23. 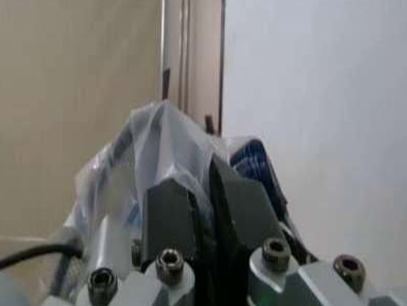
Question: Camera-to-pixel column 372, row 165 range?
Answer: 0.56 m

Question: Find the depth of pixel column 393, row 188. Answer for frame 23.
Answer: 0.53 m

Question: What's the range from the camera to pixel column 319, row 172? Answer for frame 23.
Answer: 0.65 m

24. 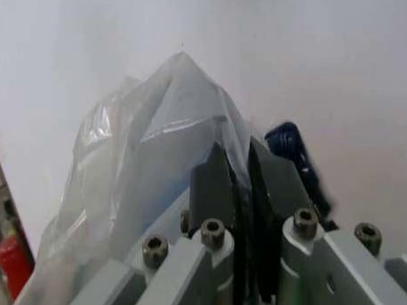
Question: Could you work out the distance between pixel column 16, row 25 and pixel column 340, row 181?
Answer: 0.70 m

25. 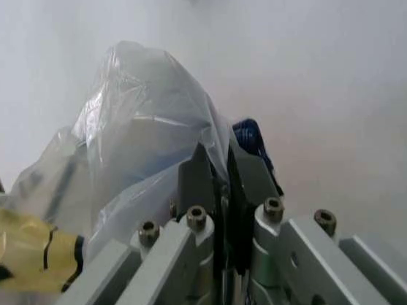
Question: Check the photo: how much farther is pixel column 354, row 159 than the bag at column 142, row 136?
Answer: 0.21 m

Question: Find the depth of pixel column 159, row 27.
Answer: 0.41 m

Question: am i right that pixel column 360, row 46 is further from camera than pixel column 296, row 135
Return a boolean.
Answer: False

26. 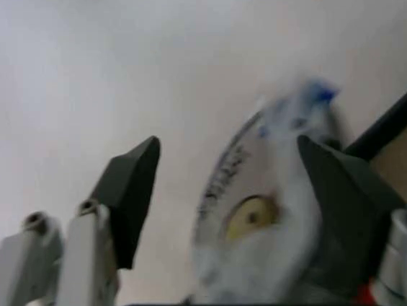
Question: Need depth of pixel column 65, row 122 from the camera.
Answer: 0.47 m

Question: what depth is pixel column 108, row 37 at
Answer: 0.41 m

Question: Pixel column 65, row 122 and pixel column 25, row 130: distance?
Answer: 0.09 m

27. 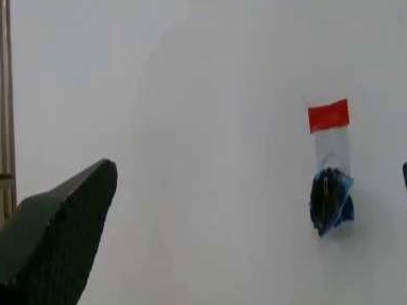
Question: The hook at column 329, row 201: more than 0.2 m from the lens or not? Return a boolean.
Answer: True

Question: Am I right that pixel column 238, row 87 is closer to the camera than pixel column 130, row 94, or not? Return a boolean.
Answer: True

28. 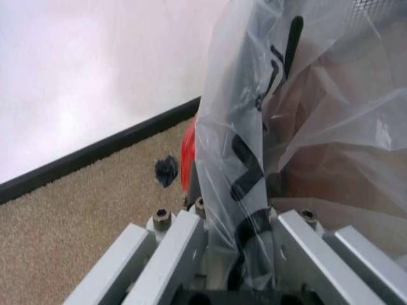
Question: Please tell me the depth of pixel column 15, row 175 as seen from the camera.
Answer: 0.44 m

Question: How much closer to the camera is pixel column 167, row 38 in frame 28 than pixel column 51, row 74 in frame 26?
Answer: 0.06 m

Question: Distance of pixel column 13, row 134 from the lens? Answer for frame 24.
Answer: 0.74 m

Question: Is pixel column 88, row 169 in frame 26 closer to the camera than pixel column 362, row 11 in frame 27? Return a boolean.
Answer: False

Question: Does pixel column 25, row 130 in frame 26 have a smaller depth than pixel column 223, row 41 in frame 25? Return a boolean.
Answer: False

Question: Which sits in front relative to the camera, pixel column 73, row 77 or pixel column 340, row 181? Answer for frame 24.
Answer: Pixel column 340, row 181

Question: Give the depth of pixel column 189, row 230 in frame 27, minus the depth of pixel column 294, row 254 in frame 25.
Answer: 0.48 m

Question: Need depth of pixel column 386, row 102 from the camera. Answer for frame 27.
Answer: 0.38 m

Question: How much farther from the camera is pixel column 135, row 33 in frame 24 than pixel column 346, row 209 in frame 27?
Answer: 0.12 m

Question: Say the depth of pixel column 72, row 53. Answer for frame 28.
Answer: 0.32 m

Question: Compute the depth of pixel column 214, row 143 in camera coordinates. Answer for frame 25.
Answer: 0.13 m

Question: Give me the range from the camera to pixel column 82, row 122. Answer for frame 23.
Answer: 2.00 m

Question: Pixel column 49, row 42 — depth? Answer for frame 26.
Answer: 0.41 m

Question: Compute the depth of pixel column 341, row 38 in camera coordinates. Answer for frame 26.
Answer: 0.41 m

